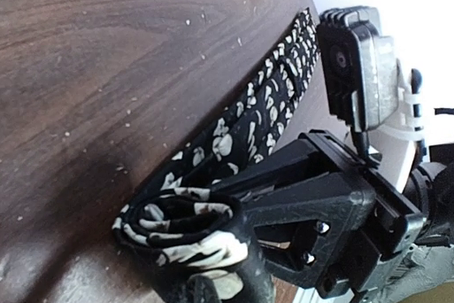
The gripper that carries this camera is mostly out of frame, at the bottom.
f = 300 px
> For alignment with the fabric at <195, 225>, how much vertical motion in the tool frame does the gripper need (centimeters)?
1.9 up
> Give me the range from the camera to the fabric at <195, 225>. Measure in centimeters.
9.8
